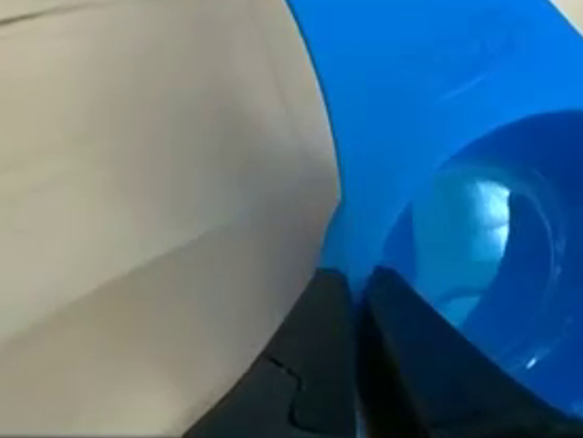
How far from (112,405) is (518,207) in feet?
0.283

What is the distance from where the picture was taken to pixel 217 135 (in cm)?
13.0

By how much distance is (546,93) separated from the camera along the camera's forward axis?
0.337 feet

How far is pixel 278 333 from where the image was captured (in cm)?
8.3

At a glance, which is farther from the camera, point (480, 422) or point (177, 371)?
point (177, 371)

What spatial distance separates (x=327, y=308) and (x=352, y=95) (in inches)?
1.29

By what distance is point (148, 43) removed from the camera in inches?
4.78

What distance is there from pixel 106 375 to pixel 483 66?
7.8 cm

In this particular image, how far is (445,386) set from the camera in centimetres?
6.9

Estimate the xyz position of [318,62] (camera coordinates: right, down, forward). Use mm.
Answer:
(4, -23, 101)

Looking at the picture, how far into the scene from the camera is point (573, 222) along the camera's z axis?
0.136 metres

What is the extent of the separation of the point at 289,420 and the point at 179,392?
6.4 cm

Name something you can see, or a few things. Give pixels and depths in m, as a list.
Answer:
- bowl [379, 255]: 0.106 m

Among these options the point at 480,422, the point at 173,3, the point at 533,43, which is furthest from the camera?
the point at 173,3

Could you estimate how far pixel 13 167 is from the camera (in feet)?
0.345

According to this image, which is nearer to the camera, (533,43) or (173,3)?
(533,43)

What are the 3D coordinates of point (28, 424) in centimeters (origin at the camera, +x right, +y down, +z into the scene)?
(-4.0, 3.1, 10.5)

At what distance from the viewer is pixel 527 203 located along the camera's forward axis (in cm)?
13.8
